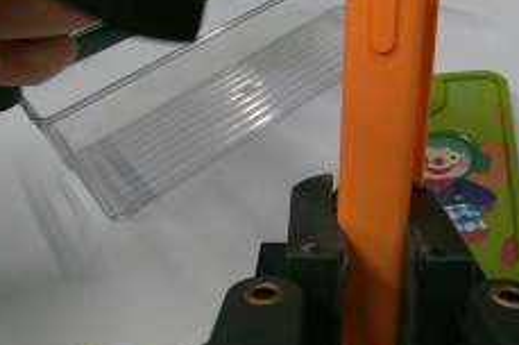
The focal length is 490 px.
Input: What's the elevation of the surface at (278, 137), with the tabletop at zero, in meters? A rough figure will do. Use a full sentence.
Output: The surface at (278, 137) is 0.00 m above the tabletop.
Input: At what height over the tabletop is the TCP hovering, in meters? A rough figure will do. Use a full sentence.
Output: The fingertips are 0.10 m off the tabletop.
